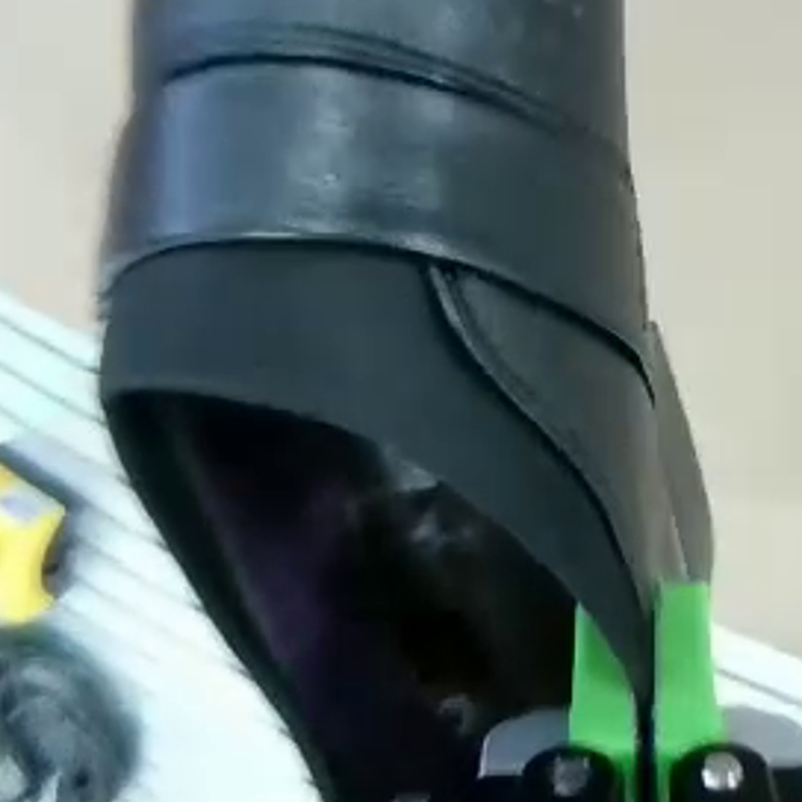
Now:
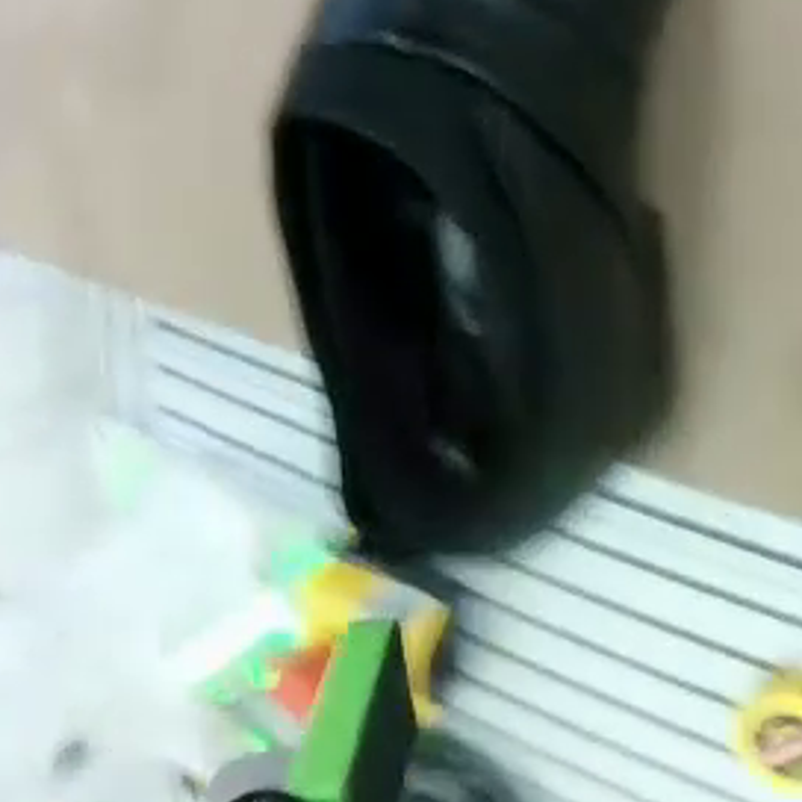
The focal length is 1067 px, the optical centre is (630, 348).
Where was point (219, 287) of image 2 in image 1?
out of view
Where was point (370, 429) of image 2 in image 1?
moved
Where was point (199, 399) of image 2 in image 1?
out of view
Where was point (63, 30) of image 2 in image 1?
out of view
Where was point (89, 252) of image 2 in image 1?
out of view
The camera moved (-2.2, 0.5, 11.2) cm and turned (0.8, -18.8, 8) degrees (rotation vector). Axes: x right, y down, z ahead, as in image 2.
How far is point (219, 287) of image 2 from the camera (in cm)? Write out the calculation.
Match in image 1: out of view, so can't triangulate
Depth ≈ 37.6 cm
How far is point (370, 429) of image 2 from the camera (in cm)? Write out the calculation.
Match in image 1: it moved, so can't triangulate
Depth ≈ 22.6 cm
